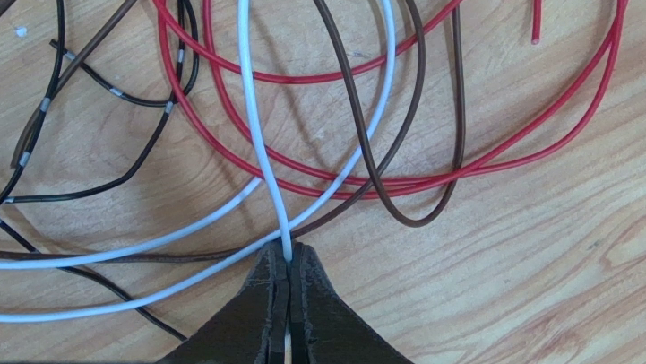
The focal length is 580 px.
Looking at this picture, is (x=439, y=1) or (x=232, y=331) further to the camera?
(x=439, y=1)

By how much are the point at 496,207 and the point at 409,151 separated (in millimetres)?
31

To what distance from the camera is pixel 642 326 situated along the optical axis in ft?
0.590

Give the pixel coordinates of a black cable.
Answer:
[60,11]

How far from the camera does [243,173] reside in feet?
0.485

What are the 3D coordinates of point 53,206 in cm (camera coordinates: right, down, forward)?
(-6.6, 0.6, 13.9)

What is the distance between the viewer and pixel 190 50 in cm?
14.1

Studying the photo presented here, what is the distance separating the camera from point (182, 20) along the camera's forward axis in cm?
13.8

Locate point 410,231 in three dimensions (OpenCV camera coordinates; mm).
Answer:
(24, 14, 160)

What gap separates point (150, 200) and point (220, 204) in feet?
0.058

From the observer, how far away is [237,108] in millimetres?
145

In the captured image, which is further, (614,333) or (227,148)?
(614,333)

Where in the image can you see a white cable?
(244, 36)

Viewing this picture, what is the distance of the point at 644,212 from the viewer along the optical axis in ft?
0.571

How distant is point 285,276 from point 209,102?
5.0cm

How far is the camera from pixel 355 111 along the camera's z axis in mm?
138

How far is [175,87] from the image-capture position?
0.137 m

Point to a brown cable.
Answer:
(458,40)

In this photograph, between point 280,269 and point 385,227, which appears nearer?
point 280,269

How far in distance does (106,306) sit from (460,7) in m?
0.119
